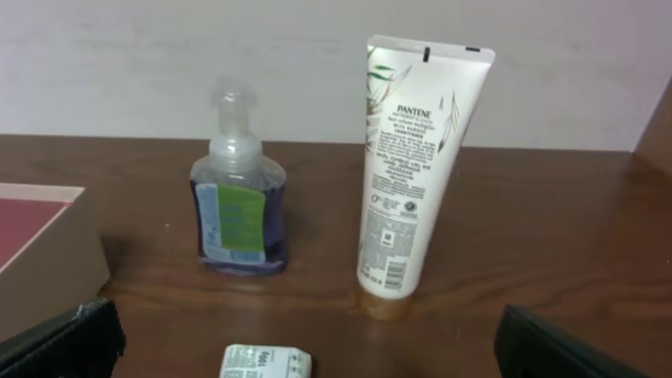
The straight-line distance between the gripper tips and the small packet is 16.6cm.
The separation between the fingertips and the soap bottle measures 22.4cm.
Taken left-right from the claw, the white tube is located 7.3cm right.
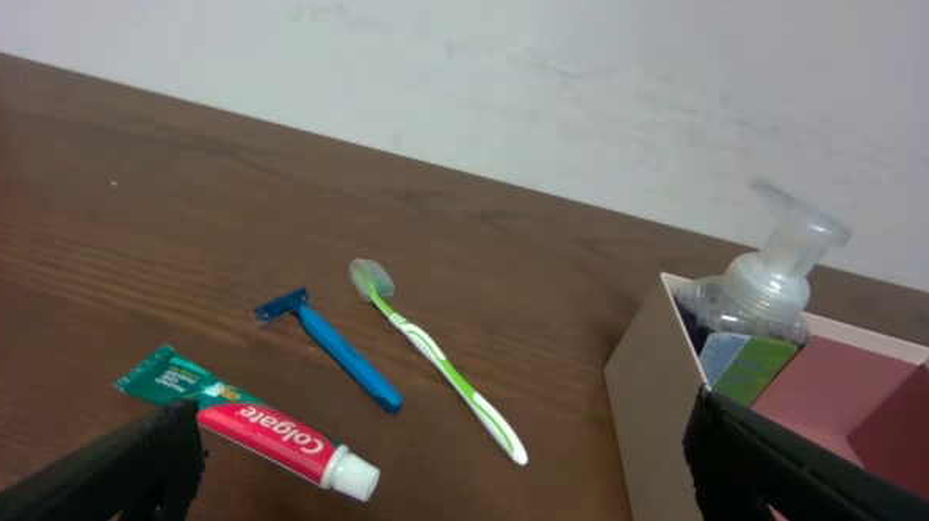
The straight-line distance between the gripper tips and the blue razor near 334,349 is 23.5cm.
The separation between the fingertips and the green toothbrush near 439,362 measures 24.5cm.
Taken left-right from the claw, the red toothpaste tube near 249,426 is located 9.3cm left.
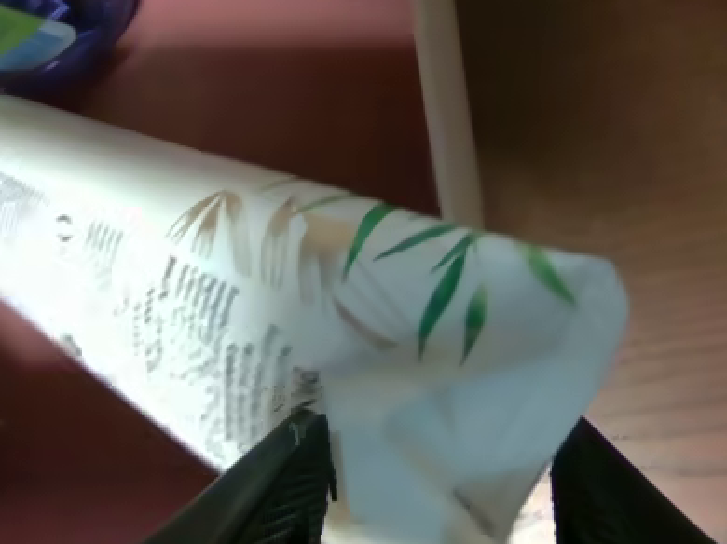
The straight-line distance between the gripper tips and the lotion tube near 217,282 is 4.8cm.
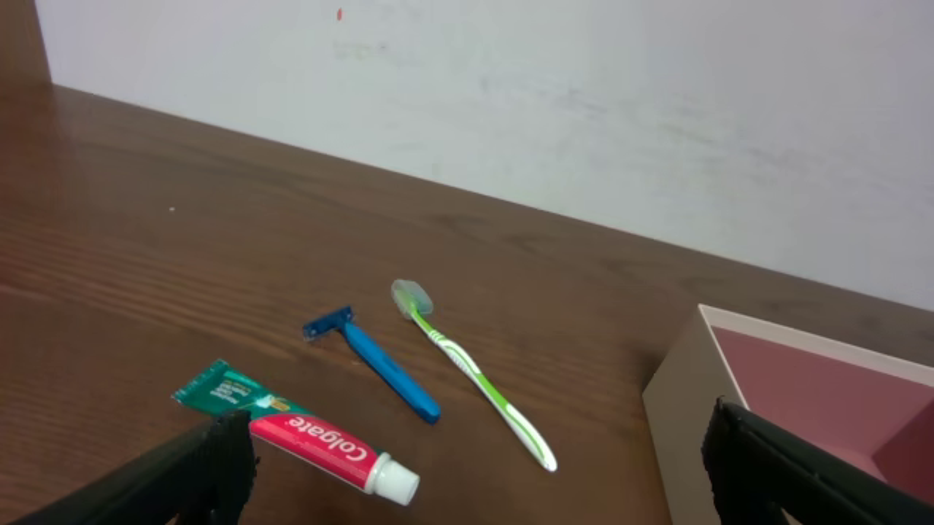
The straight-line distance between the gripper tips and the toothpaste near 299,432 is 19.4cm.
